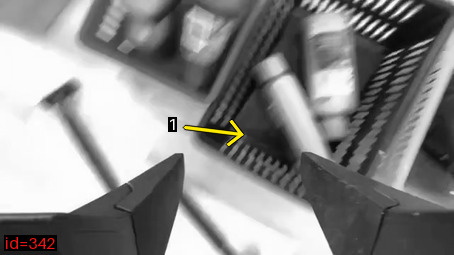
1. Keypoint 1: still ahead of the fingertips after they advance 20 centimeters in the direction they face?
no
